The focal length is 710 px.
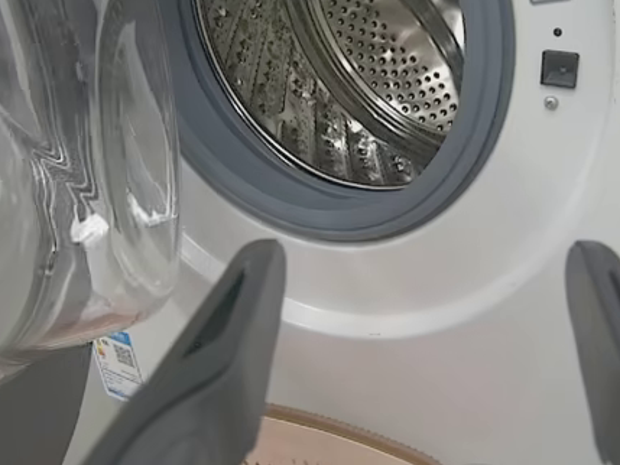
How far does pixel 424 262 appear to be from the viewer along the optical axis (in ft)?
1.791

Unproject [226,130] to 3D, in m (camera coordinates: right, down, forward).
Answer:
(-0.074, -0.092, 0.642)

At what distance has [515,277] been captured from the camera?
0.488 m

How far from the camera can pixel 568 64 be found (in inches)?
15.91

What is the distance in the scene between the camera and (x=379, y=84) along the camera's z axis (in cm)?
85.7

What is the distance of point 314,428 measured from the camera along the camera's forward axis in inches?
25.52

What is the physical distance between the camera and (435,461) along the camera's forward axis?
2.009ft

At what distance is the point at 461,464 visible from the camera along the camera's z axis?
0.600 metres

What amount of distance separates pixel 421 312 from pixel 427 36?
14.46 inches

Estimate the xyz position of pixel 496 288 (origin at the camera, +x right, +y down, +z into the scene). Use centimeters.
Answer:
(13.4, 4.0, 50.5)

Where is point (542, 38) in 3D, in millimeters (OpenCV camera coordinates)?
(141, -117, 407)

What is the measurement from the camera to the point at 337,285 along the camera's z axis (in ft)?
1.998

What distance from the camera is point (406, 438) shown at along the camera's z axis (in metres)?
0.621

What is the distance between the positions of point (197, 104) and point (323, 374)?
0.262 meters
